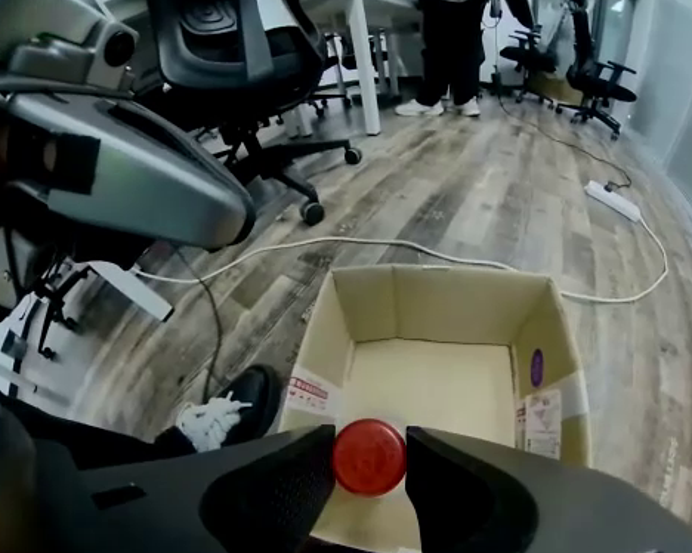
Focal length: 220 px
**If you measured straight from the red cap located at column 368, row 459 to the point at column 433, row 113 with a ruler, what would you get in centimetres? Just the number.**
170.2

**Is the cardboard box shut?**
No, the cardboard box is open.

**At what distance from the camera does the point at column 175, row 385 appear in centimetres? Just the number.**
42.0

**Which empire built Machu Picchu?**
The Inca Empire

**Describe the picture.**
A gripper holds an object with a round red top over an open cardboard box on a wood-look floor, with office chairs, cables and a standing person in the background.

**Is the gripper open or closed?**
The gripper is closed around an object.

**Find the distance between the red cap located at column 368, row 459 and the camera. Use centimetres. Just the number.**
7.5

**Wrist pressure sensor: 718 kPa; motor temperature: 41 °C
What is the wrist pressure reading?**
The wrist pressure reading is 718 kPa.

